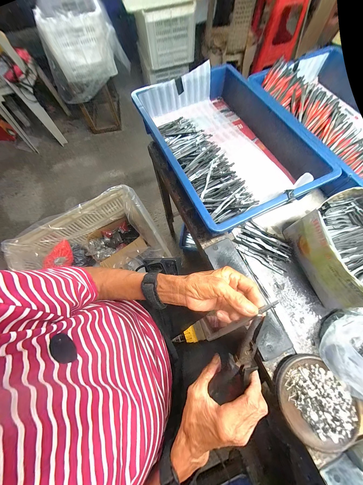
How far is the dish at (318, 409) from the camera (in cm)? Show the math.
Edges: (278, 365), (353, 443)
True size ~ 16.4 cm
Apparent size = sqrt((353 - 278)**2 + (443 - 365)**2) = 108 px
Focal length ~ 160 px
Distance = focal length * true size / apparent size = 160 * 16.4 / 108 = 24.3 cm
